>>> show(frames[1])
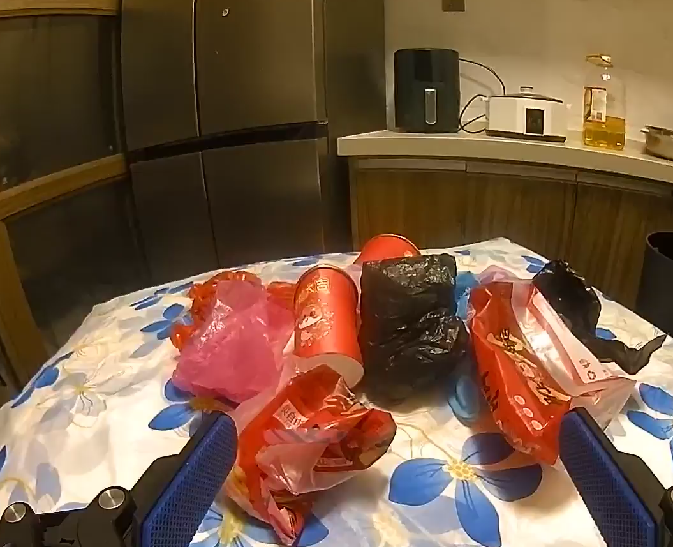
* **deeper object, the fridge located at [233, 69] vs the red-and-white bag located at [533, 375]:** fridge
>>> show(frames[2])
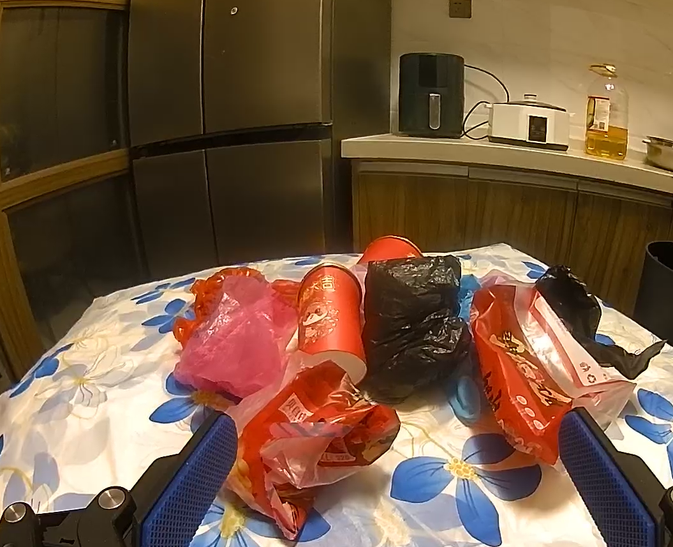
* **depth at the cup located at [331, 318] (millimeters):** 296
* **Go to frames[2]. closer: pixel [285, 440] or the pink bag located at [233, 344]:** pixel [285, 440]
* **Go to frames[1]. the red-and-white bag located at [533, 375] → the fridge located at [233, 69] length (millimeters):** 1001
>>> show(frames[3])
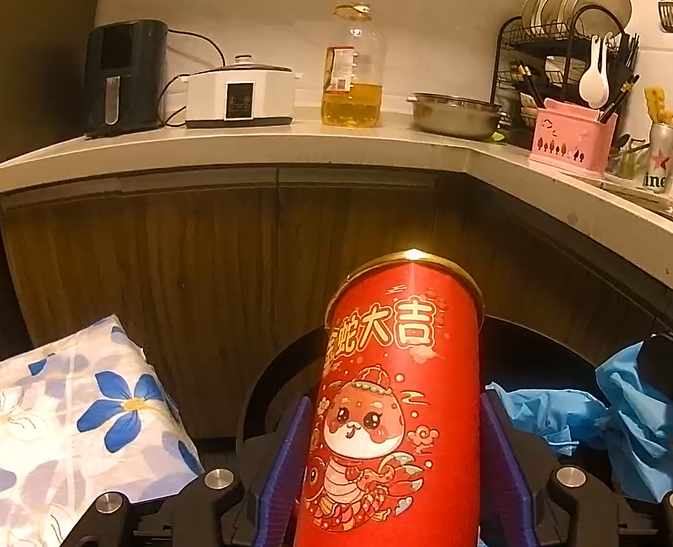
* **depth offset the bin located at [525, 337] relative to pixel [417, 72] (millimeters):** -866
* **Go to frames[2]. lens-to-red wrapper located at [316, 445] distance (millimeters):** 185
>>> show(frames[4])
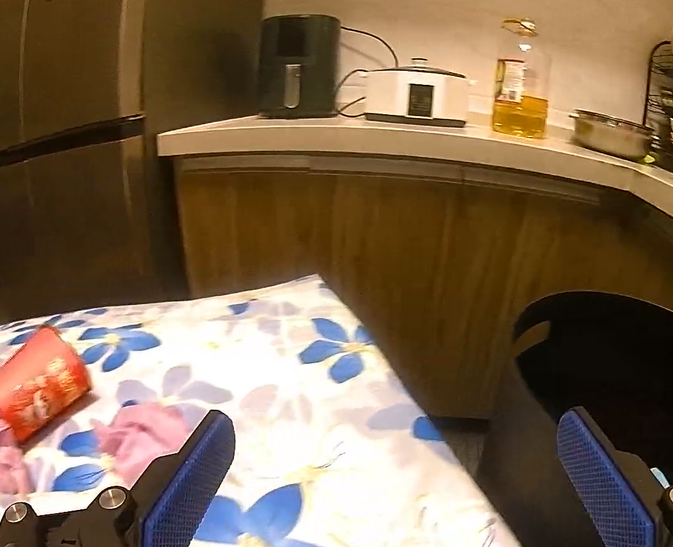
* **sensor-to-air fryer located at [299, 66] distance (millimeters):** 936
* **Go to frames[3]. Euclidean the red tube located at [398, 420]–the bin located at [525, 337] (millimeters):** 209
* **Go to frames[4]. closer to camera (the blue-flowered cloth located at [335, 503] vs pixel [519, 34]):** blue-flowered cloth located at [335, 503]
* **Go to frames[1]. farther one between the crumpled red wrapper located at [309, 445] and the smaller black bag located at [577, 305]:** smaller black bag
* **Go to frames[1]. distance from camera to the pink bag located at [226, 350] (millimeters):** 224
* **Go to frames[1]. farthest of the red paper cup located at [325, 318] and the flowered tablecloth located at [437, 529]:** red paper cup
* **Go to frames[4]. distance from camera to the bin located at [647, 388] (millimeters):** 275
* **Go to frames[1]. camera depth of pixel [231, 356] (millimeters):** 226
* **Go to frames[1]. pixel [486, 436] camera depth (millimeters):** 250
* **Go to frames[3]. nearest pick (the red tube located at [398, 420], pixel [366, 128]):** red tube located at [398, 420]
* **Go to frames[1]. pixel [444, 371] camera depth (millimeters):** 271
